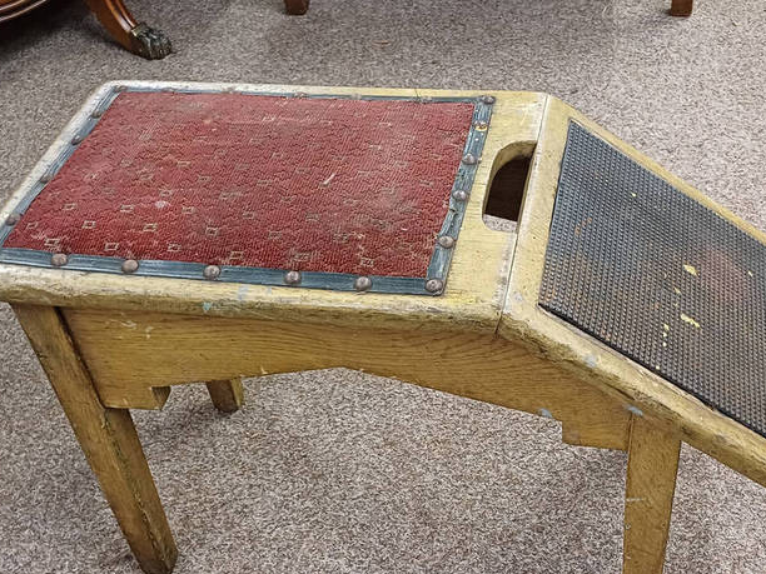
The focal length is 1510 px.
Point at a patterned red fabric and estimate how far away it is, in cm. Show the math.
Location: (255, 183)
Edge pixels: (34, 201), (454, 175)
Span in pixels = √((454 − 34)² + (201 − 175)²) = 421 px
True span ≈ 27.9 cm
Depth = focal length × true span ÷ span in pixels = 1510 × 27.9 ÷ 421 = 100.1 cm
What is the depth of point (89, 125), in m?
1.09
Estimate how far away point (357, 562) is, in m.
1.18
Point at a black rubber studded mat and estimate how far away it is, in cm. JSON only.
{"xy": [702, 305], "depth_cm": 100.1}
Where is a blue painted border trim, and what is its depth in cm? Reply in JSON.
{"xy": [255, 271], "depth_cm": 94.2}
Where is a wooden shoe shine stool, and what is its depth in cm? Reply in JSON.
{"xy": [432, 289], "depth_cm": 92.2}
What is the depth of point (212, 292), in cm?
93.4
